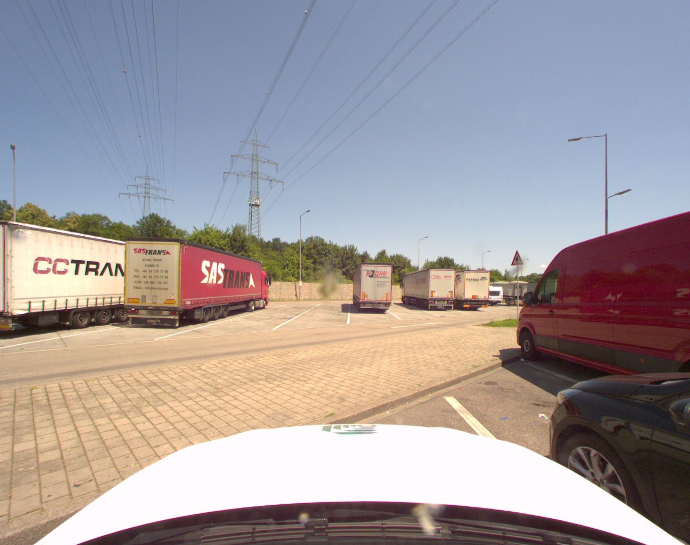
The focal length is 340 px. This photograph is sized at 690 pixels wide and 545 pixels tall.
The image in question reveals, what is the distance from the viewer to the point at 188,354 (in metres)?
8.74

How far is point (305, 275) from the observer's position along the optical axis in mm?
52415

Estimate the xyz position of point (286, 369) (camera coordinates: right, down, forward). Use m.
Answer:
(-1.14, 1.86, 6.44)

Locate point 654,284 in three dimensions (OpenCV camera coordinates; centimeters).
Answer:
(407, 16, 445)

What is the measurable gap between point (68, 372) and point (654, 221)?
10.2 meters

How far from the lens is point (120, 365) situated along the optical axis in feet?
23.7

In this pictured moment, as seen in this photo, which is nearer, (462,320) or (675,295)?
(675,295)

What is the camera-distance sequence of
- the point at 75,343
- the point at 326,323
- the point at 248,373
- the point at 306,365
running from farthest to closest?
the point at 326,323
the point at 75,343
the point at 306,365
the point at 248,373

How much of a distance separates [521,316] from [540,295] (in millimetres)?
892

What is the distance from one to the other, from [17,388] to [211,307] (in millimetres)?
13882

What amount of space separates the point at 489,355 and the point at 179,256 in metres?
13.2

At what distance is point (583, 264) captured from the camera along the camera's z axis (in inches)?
239

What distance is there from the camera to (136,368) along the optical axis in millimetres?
6862

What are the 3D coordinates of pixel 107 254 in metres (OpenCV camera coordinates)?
(-11.26, -0.79, 16.05)

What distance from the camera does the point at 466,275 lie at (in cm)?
3284

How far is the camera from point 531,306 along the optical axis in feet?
25.8

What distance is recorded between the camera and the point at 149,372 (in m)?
5.91

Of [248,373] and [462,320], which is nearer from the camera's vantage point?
[248,373]

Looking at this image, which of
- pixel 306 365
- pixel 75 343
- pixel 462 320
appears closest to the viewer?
pixel 306 365

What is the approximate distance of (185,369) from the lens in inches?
247

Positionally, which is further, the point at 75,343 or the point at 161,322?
the point at 161,322

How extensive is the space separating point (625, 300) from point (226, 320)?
18.1 metres

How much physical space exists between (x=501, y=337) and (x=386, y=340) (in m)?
3.96
